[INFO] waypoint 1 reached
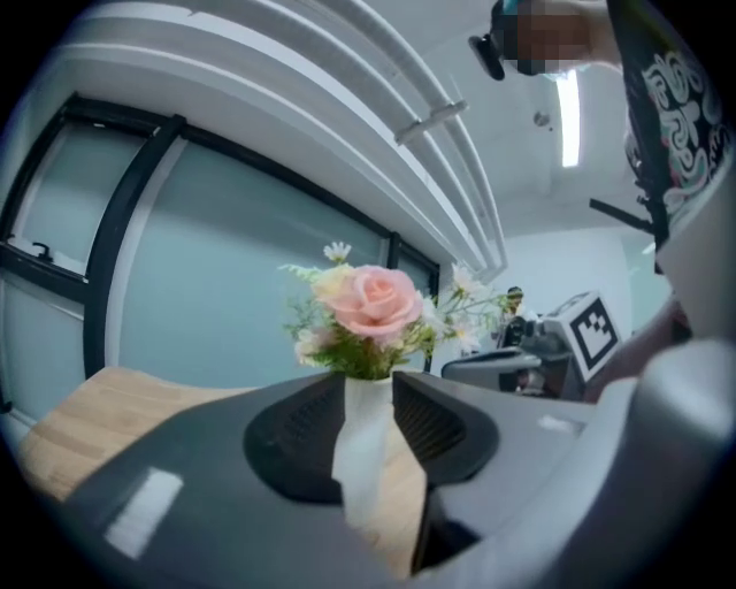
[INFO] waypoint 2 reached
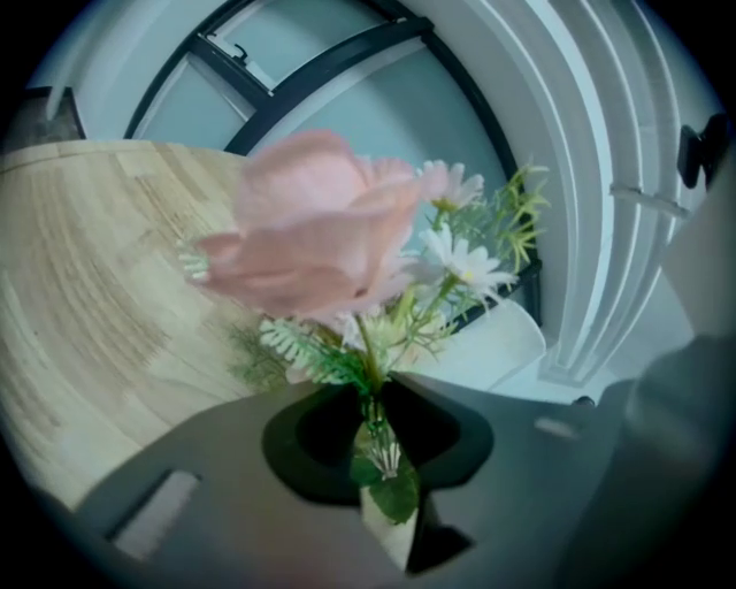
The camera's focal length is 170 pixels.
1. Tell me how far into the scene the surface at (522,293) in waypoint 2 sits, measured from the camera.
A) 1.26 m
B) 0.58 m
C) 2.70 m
A
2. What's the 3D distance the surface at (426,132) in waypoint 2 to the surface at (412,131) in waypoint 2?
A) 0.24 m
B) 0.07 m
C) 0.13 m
B
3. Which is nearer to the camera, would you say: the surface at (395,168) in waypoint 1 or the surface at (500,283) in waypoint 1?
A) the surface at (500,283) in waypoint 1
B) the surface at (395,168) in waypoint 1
B
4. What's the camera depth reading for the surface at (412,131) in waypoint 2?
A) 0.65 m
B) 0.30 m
A
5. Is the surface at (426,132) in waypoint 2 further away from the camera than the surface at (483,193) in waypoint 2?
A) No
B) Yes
A
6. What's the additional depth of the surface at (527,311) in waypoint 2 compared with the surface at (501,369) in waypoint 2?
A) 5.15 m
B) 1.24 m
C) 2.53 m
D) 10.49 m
B
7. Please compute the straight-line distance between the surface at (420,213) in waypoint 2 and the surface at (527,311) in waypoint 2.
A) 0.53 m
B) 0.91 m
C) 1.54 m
C
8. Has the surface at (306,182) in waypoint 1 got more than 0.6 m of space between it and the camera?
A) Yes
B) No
A
